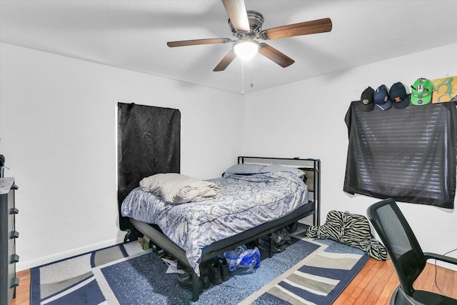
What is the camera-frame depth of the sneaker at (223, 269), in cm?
228.7
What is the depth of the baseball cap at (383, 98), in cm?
283.8
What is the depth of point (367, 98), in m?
2.980
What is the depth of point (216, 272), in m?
2.219
